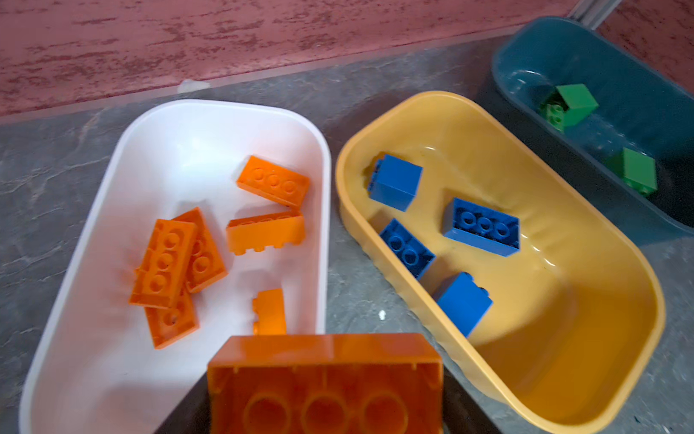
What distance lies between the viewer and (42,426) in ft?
0.471

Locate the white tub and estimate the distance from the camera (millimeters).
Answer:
(65, 313), 163 millimeters

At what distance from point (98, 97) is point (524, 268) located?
495mm

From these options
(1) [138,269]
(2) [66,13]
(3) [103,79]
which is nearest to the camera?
(1) [138,269]

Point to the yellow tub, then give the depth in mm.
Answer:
[583, 313], 269 mm

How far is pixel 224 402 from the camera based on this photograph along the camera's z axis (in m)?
0.071

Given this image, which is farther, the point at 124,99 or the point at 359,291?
the point at 124,99

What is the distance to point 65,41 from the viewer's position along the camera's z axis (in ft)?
0.835

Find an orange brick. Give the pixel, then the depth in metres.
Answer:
(324, 401), 0.077 metres

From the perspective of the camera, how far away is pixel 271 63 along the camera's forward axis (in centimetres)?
36.3

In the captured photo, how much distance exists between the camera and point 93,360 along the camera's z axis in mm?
185

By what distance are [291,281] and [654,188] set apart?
1.209 ft

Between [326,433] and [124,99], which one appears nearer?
[326,433]

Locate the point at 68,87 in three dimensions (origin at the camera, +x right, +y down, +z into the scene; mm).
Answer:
(-309, -133, 292)

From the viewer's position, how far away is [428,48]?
0.398m

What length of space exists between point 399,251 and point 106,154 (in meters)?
0.300

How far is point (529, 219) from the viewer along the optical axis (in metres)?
0.292

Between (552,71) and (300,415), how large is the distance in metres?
0.466

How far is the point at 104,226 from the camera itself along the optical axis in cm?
19.1

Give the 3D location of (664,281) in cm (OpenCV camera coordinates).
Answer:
(31.4, 6.0, 31.3)
